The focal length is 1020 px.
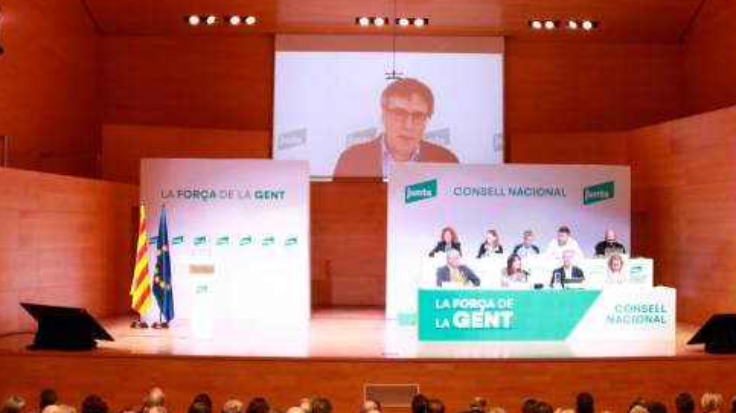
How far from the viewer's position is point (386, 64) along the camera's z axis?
15.4 metres

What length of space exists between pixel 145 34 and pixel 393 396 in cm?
899

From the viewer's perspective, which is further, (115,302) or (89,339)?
(115,302)

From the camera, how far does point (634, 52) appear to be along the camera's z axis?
15995mm

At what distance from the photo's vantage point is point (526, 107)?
1595 centimetres

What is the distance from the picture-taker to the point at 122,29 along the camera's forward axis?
16.0 meters

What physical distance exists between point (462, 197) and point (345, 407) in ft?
15.6

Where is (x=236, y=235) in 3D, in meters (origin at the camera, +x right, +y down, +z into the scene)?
(-1.65, 0.37, 13.03)

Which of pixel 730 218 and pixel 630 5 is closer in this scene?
pixel 730 218

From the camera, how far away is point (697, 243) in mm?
12664

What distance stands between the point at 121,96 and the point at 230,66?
1791 mm

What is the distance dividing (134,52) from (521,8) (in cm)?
607

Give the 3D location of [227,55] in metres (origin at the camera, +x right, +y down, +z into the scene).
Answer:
(-2.19, -2.36, 16.07)

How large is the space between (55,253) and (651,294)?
6.78m

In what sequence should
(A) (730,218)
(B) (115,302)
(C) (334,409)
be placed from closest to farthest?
(C) (334,409), (A) (730,218), (B) (115,302)

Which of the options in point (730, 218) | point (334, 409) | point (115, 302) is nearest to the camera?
point (334, 409)

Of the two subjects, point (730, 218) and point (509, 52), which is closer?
point (730, 218)

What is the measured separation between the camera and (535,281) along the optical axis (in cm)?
1129

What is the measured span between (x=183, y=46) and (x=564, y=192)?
661 centimetres

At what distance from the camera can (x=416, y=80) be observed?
15.3 m

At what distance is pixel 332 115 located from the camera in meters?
15.4

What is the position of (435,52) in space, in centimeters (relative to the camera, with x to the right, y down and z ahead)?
(102, -234, 1547)

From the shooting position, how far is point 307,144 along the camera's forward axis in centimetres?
1545
